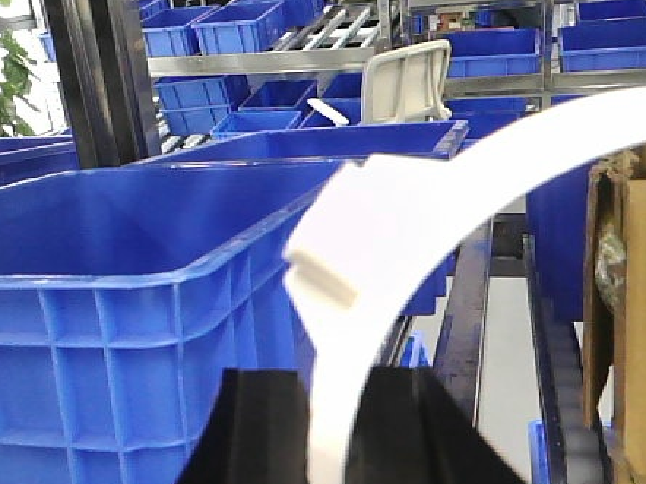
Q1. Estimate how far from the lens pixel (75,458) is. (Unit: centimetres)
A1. 34 centimetres

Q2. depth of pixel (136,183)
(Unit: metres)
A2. 0.76 metres

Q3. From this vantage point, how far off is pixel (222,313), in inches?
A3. 13 inches

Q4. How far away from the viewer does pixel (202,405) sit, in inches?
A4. 13 inches

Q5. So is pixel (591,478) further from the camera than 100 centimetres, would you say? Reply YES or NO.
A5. NO

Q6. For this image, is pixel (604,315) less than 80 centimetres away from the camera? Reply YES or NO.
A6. YES

